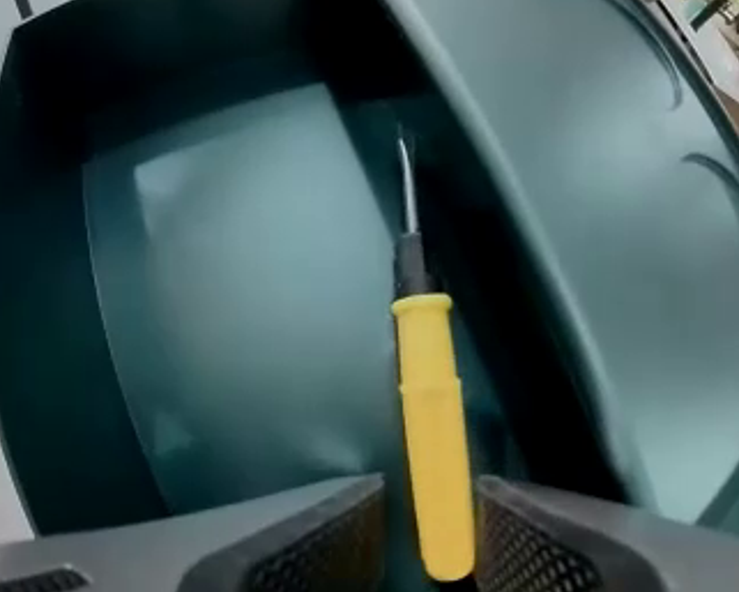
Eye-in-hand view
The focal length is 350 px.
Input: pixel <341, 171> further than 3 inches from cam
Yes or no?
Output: yes
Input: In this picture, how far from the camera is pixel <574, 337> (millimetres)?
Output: approx. 62 millimetres
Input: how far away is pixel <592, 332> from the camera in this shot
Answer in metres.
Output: approx. 0.061 metres
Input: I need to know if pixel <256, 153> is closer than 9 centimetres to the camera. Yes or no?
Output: no
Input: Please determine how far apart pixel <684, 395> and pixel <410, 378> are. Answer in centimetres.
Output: approx. 7.9 centimetres
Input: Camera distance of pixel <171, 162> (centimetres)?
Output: approx. 12.9 centimetres
